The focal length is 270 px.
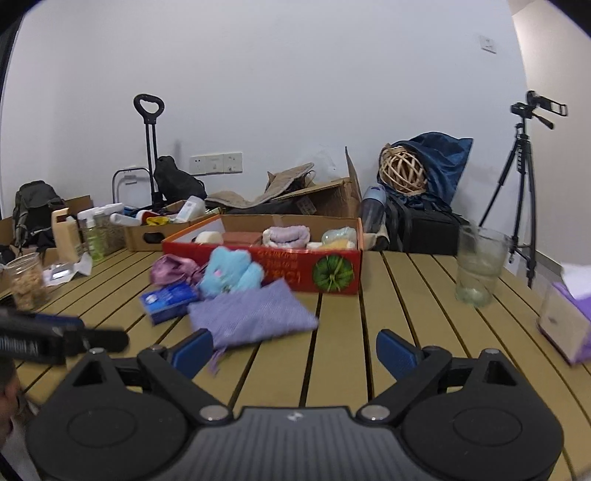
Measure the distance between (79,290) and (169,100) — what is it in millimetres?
1064

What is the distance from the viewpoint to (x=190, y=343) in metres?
0.11

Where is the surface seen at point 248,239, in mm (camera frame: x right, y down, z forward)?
(-97, -56, 554)

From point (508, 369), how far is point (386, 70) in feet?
3.99

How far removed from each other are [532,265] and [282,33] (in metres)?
1.32

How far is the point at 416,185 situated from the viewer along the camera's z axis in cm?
87.5

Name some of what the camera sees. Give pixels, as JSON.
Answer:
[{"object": "glass", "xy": [478, 266]}]

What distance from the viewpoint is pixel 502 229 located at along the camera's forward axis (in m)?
1.03

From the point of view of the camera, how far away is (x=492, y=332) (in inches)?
11.24

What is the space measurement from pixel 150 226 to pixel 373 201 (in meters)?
0.58

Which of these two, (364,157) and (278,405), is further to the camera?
(364,157)

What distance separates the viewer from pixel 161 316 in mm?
320

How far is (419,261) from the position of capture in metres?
0.53

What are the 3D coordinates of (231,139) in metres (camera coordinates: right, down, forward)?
(-0.279, -0.556, 1.081)

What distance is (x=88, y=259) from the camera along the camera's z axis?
0.55m

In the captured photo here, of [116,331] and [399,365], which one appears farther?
[116,331]

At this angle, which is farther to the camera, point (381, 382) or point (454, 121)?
point (454, 121)

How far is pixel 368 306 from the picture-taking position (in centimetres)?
36.6
